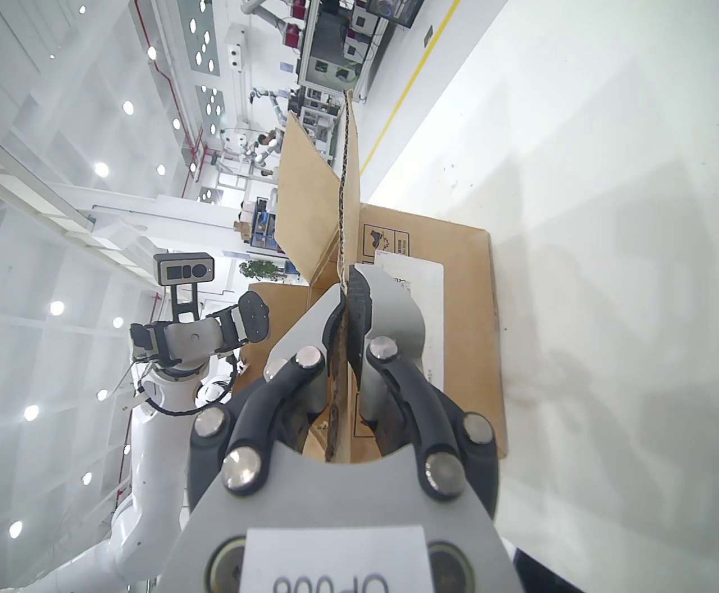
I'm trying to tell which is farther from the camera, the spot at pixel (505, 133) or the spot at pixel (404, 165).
The spot at pixel (404, 165)
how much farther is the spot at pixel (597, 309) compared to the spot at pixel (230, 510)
Approximately 13.5 centimeters
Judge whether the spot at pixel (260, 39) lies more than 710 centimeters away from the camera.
Nope
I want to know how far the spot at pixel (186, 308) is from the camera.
Approximately 35.6 centimeters
